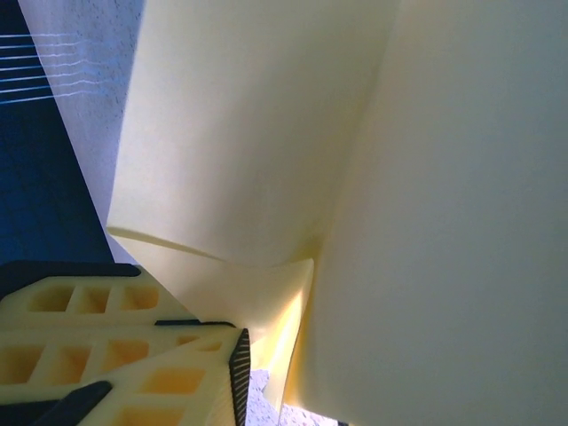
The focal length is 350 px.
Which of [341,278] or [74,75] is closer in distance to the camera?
[341,278]

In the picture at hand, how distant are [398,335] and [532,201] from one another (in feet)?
0.12

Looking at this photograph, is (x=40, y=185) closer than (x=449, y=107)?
No

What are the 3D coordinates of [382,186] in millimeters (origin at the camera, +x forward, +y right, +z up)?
(69, 19, 6)

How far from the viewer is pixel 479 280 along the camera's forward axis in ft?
0.19

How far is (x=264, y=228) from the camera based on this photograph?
7.7 cm

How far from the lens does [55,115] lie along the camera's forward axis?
627mm

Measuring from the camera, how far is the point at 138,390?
6.2 cm

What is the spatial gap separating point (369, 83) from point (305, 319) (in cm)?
6.2

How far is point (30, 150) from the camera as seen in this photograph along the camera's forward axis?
0.62 meters

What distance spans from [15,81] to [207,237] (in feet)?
2.45

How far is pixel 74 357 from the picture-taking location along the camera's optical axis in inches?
3.29

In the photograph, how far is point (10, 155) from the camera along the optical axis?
0.61 m

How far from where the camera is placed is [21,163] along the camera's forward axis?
61.8 cm

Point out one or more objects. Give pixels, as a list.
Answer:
- paper (266, 133)

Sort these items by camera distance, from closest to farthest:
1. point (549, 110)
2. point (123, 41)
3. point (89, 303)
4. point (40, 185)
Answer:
point (549, 110) → point (89, 303) → point (123, 41) → point (40, 185)

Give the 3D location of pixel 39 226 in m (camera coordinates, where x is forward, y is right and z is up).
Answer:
(0.632, -0.452, -0.019)

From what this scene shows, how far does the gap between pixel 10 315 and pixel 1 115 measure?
0.70 metres
